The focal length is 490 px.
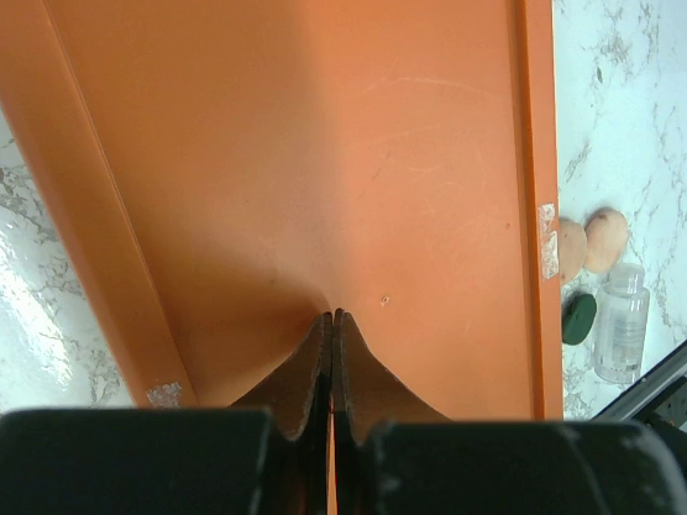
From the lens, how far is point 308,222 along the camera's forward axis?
0.141 metres

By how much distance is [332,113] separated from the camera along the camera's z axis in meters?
0.136

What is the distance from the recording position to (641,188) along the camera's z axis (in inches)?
18.52

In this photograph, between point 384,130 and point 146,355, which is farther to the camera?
point 384,130

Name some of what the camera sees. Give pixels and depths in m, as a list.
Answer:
- peach-pink discs [590, 242]: 0.436 m

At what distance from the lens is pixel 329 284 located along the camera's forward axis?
0.150 metres

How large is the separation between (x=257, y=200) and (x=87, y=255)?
44 mm

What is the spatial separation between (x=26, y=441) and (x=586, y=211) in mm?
473

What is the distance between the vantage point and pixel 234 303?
13.4 centimetres

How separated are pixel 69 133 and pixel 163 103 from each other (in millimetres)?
22

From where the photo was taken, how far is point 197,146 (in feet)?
0.390

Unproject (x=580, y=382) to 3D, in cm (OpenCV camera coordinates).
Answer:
(24.7, 13.0, 50.5)

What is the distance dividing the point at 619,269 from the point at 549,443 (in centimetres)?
49.4

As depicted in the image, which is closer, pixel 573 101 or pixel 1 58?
pixel 1 58

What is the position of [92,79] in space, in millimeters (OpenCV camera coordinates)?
(-55, -39, 105)

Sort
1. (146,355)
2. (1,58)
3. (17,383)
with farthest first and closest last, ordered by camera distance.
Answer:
(17,383) > (146,355) > (1,58)

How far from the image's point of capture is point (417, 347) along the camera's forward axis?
0.174m

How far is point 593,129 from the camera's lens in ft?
1.359
